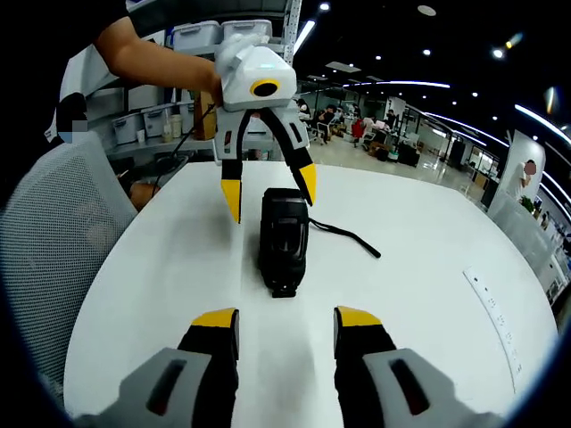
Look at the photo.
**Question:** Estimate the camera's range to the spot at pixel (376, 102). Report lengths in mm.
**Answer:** 4859 millimetres

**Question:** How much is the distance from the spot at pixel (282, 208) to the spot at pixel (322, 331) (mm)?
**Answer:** 124 millimetres

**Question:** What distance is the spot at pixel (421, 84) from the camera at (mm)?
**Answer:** 3344 millimetres

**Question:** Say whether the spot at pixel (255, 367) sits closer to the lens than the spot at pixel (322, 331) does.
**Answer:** yes

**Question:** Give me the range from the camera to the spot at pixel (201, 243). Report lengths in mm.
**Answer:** 234 millimetres

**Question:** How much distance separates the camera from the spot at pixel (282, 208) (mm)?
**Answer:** 172 millimetres

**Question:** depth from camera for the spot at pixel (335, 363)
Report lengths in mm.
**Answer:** 127 millimetres

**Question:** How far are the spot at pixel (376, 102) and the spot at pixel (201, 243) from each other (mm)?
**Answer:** 6796 millimetres

